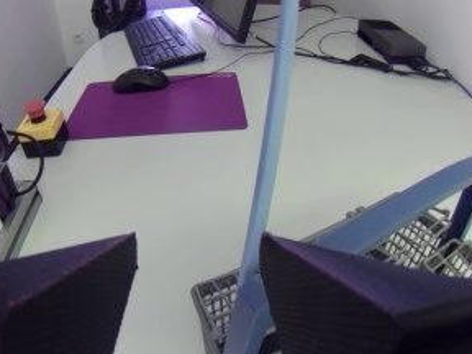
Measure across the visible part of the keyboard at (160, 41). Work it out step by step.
Physical span ≈ 16.3 cm
Endpoints: (132, 48), (188, 35)
Span in pixels = √((188 - 132)² + (48 - 35)²) = 57 px
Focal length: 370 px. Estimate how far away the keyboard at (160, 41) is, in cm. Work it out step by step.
Distance = focal length · physical span / span in pixels = 370 · 16.3 / 57 = 105.8 cm
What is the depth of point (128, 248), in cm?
11.4
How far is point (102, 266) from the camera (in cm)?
9.1
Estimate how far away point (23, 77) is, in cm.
224.4
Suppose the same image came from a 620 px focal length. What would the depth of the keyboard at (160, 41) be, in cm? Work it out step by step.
Distance = focal length · physical span / span in pixels = 620 · 16.3 / 57 = 177.3 cm
